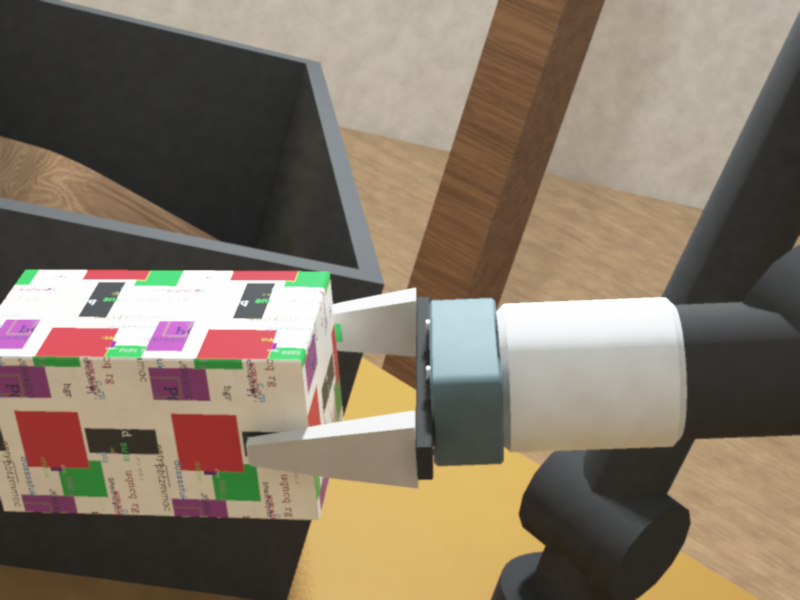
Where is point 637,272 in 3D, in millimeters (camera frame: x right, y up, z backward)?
(653, 76, -3756)

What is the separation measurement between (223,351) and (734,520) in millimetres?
2313

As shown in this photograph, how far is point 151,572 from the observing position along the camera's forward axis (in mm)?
800

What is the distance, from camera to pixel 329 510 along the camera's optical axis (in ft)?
3.039

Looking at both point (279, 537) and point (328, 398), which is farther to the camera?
point (279, 537)

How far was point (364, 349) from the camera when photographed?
1.930 feet

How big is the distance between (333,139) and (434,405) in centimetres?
44.5

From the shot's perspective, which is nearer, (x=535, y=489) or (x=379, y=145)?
(x=535, y=489)

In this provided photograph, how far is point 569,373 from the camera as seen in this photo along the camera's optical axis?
1.694 feet

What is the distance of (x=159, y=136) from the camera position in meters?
1.084

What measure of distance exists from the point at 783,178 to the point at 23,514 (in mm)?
459

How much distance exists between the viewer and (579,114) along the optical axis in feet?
13.951

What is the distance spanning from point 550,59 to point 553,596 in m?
1.681

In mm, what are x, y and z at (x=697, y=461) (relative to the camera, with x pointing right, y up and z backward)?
(620, -336, -2845)

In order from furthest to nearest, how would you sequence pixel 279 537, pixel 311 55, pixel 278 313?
pixel 311 55 > pixel 279 537 > pixel 278 313

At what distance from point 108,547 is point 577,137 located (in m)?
3.632

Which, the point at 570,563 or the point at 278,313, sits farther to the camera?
the point at 570,563

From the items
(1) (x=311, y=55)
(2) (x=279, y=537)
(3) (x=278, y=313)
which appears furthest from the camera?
(1) (x=311, y=55)

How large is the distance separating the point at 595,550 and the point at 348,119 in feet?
11.301

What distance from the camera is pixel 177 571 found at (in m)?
0.802

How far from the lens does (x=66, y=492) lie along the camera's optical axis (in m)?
0.542

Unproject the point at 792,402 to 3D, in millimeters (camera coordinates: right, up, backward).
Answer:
(149, -39, -518)

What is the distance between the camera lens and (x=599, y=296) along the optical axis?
351.8 centimetres
